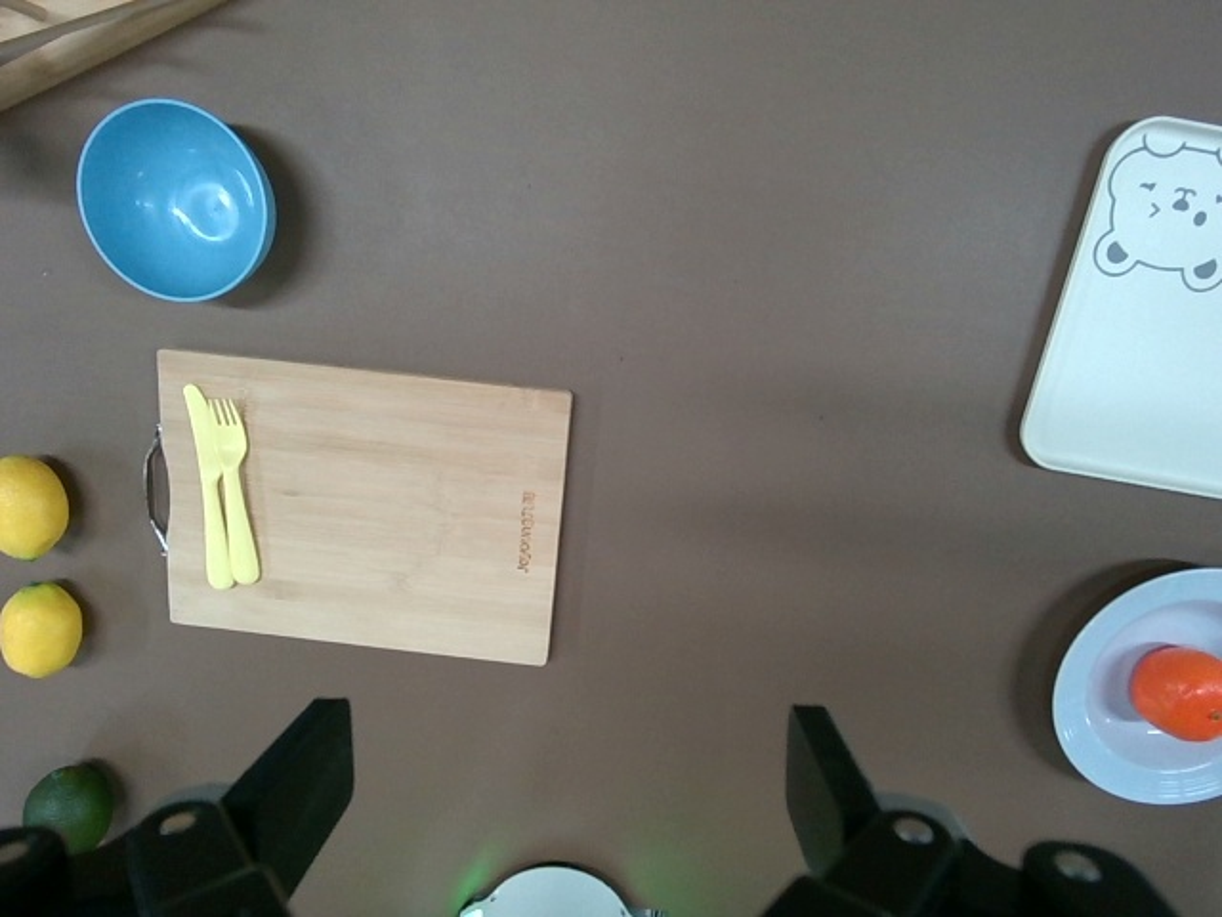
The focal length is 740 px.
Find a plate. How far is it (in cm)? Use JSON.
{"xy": [1127, 392], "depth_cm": 58.4}
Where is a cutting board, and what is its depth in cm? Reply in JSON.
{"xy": [405, 495], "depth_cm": 60.6}
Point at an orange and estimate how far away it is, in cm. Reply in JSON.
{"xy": [1177, 679], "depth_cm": 60.2}
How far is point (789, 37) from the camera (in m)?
0.532
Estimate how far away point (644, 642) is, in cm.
64.7
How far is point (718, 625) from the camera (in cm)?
64.2
